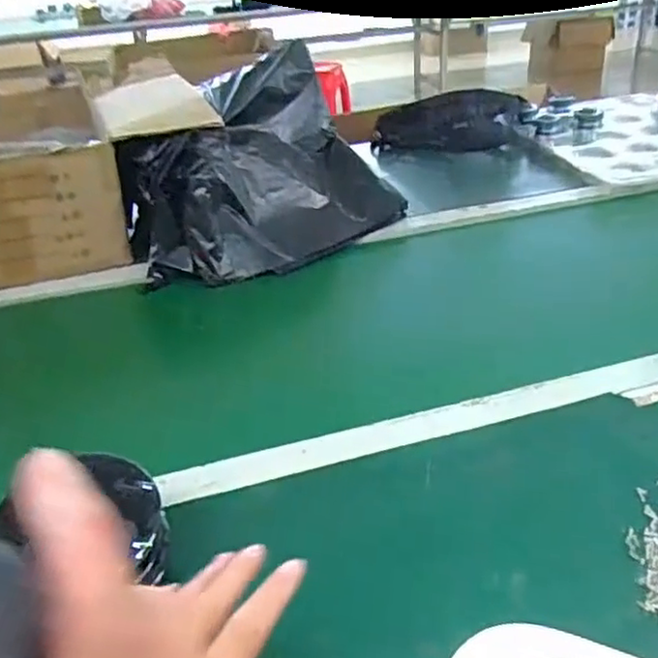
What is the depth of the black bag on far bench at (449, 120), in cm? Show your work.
Edges: (375, 123), (522, 123)
Actual size ≈ 30.7 cm
Size in the image = 522 - 375 = 147 px
Focal length ≈ 680 px
Distance from the camera = focal length · actual size / size in the image = 680 · 30.7 / 147 = 142.0 cm
